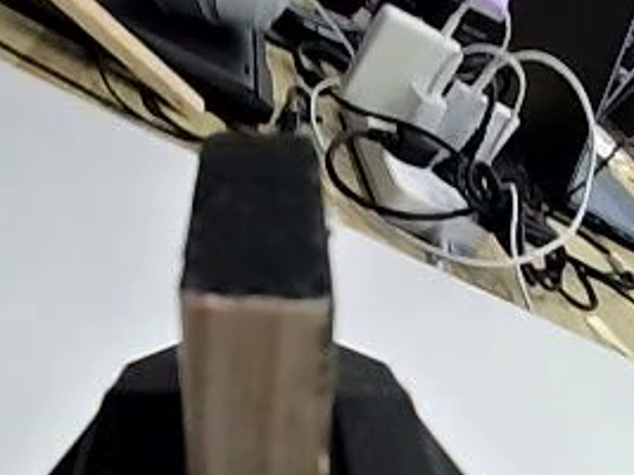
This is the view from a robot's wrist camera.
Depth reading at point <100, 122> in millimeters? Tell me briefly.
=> The camera sees point <100, 122> at a depth of 421 millimeters.
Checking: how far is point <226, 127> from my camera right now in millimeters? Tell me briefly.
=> Point <226, 127> sits 542 millimeters from the camera.
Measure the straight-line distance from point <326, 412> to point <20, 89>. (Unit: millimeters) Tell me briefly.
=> The segment joining point <326, 412> and point <20, 89> has a length of 393 millimeters.
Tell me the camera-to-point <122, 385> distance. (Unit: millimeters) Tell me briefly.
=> The estimated depth of point <122, 385> from the camera is 76 millimeters.
